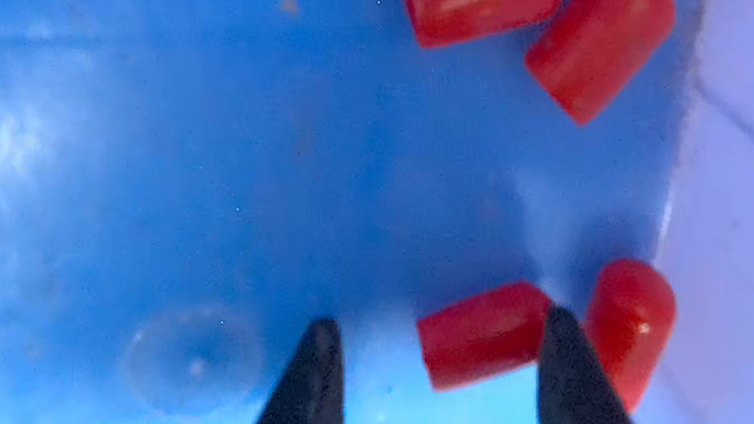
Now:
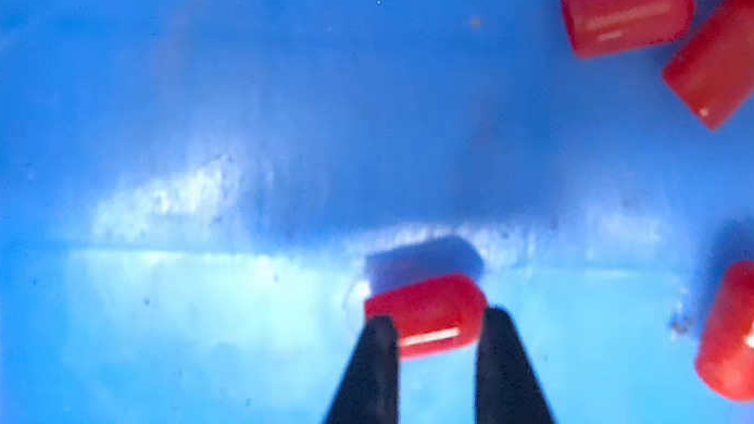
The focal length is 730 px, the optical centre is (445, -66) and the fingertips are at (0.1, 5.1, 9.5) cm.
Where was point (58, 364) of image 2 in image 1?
out of view
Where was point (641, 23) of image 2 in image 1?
[501, 1]
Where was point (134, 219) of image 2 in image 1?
out of view
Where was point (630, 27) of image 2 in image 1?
[487, 7]
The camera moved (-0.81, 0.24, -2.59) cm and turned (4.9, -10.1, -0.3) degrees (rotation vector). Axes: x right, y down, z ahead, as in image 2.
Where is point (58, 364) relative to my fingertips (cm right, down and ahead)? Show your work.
Same point in image 1: out of view, so can't triangulate
Estimated depth ≈ 11.9 cm
Right of the camera ≈ -6.3 cm
Down from the camera ≈ 6.5 cm
From the fingertips = (right, down, depth) − fingertips = (-6.3, 6.5, 11.9) − (0.1, 5.1, 9.5) = (-6.4, 1.4, 2.4) cm
Between the fingers? no
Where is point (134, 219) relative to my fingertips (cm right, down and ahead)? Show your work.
Same point in image 1: out of view, so can't triangulate
Estimated depth ≈ 11.4 cm
Right of the camera ≈ -4.9 cm
Down from the camera ≈ 4.1 cm
From the fingertips = (right, down, depth) − fingertips = (-4.9, 4.1, 11.4) − (0.1, 5.1, 9.5) = (-5.0, -1.0, 1.9) cm
Between the fingers? no
